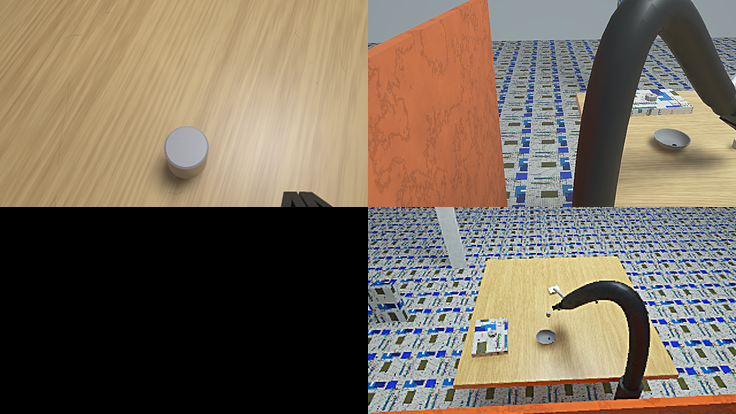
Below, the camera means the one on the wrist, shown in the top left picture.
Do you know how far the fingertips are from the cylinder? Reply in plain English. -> The gap is 6.5 cm.
